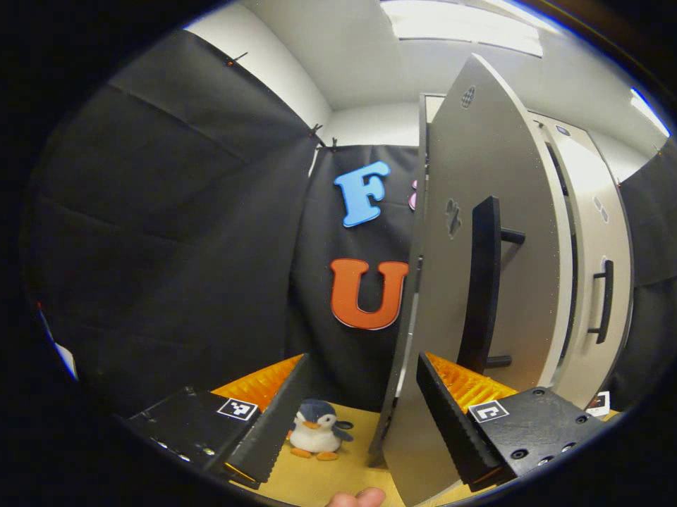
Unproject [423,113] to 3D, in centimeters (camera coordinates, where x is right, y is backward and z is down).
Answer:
(18.8, -41.2, -38.3)

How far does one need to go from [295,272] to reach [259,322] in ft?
0.93

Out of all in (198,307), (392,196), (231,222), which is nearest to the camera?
(198,307)

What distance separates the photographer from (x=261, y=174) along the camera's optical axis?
74.4 centimetres

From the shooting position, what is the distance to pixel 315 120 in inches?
62.41

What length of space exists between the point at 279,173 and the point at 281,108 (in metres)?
0.35

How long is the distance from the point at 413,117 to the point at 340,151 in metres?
0.92

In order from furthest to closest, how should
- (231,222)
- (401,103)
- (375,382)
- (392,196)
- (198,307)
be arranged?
(401,103) > (392,196) > (375,382) > (231,222) > (198,307)

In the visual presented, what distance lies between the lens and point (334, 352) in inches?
32.72

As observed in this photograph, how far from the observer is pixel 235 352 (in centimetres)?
61.8

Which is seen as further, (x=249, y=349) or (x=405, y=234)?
(x=405, y=234)

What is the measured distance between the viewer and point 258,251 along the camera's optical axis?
75.2cm

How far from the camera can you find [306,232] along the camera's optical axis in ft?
3.17

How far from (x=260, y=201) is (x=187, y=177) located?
1.027 feet

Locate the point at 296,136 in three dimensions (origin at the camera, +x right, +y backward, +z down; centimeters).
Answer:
(-21.2, -90.6, -61.0)

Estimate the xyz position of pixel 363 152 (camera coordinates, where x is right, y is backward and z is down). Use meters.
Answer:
(0.116, -1.071, -0.604)

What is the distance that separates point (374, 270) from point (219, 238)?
588mm

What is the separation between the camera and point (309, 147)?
1.02 meters

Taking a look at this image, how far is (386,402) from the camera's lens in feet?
1.05

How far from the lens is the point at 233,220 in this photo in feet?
2.13

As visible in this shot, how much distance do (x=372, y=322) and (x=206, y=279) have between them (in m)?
0.61

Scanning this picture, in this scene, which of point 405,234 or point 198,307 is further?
point 405,234
